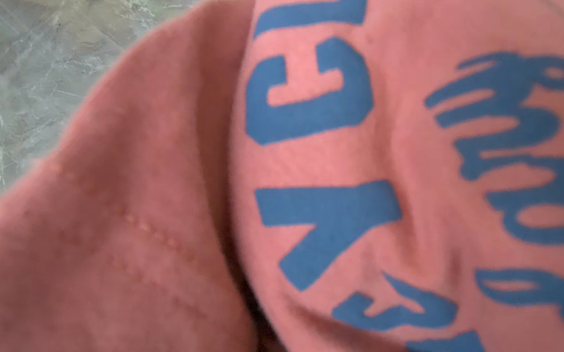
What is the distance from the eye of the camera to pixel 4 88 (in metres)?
0.464

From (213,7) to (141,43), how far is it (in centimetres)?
1.6

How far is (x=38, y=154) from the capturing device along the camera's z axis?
1.263 ft

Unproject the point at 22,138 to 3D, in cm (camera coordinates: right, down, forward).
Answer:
(-26.0, -3.3, 40.7)

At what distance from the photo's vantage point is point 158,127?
7.0 cm

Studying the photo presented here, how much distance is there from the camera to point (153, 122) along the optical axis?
7.0cm

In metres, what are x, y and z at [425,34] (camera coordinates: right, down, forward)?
(0.024, -0.022, 0.057)

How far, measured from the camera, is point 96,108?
7.0cm

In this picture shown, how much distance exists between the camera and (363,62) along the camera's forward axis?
61 mm

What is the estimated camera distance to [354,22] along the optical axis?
0.207ft

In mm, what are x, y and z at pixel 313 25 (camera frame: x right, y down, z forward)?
(6, -25, 66)

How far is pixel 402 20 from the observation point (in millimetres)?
59

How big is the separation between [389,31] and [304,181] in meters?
0.028

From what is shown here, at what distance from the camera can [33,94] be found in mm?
440

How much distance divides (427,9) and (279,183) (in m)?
0.037
